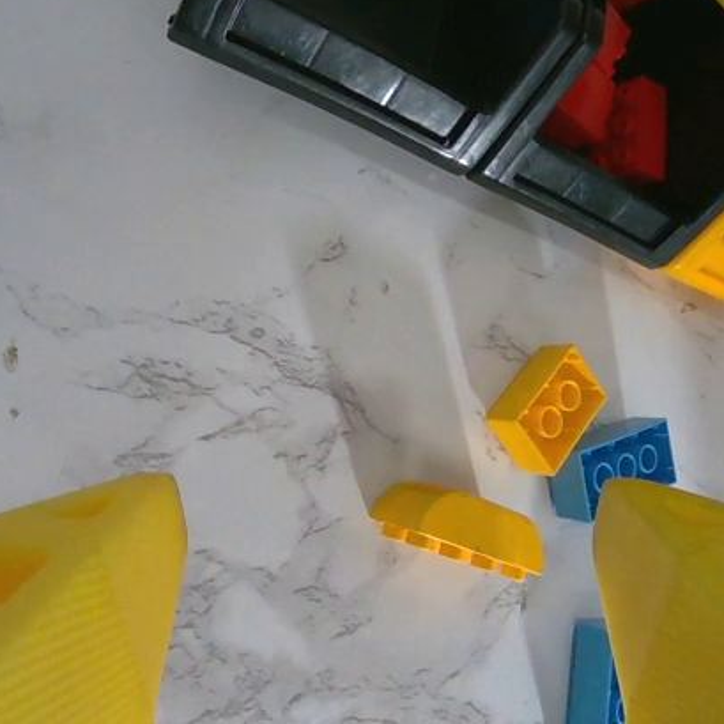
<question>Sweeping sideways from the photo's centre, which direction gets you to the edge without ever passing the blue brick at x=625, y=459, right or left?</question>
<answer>left</answer>
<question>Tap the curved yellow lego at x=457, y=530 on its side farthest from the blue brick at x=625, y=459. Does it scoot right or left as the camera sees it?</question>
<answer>right</answer>
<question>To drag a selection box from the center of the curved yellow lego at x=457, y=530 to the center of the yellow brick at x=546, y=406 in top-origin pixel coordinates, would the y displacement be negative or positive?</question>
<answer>negative</answer>
